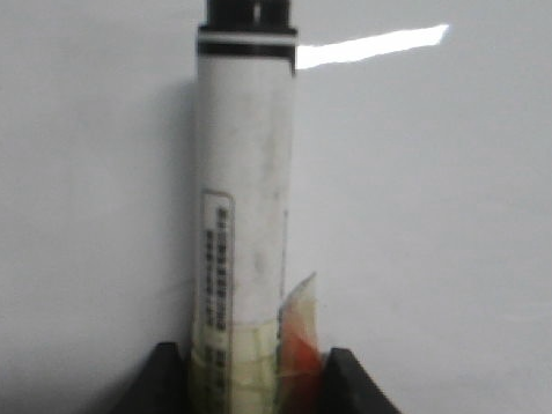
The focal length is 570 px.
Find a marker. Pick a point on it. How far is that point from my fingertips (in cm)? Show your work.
Where the fingertips would meet: pixel (253, 388), depth ≈ 11.6 cm
Marker: pixel (245, 36), depth ≈ 7.9 cm
Forward = object depth − fingertip depth = 7.9 − 11.6 = -3.7 cm
Right of the fingertips ≈ -0.1 cm
Down from the fingertips ≈ -5.9 cm
Distance = √(forward² + right² + down²) = √((-3.7)² + (-0.1)² + (-5.9)²) = 7.0 cm
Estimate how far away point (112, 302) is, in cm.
11.4
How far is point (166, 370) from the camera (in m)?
0.099
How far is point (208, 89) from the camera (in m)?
0.083
